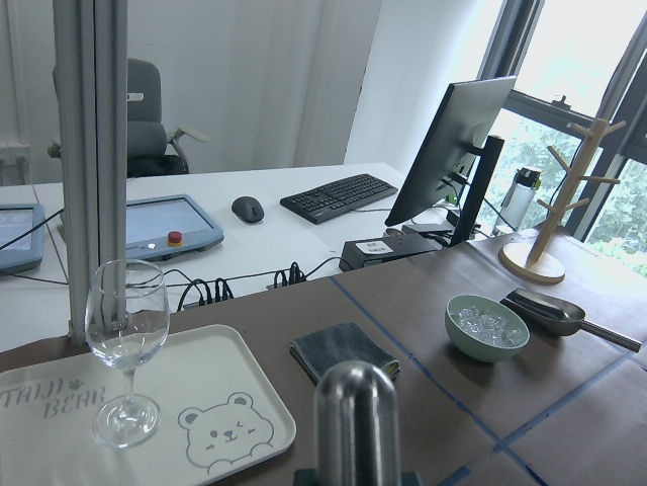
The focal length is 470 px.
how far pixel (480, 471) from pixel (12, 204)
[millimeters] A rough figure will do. 1082 millimeters
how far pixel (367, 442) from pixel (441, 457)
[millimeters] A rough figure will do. 524 millimeters
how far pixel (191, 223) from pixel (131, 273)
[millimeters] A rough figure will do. 669 millimeters
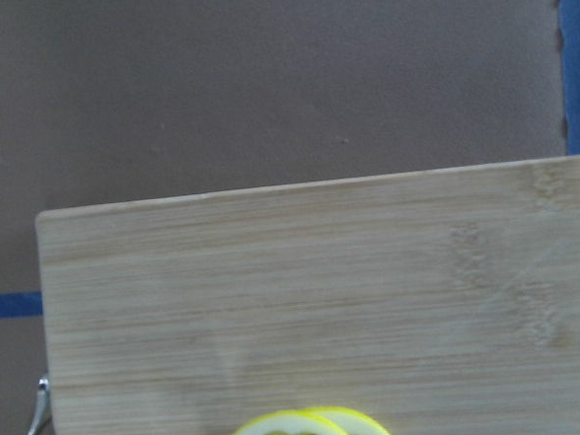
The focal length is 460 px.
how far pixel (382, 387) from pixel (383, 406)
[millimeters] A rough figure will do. 7 millimeters
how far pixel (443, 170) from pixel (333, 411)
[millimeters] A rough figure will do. 93 millimeters
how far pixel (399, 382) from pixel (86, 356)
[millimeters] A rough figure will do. 116 millimeters
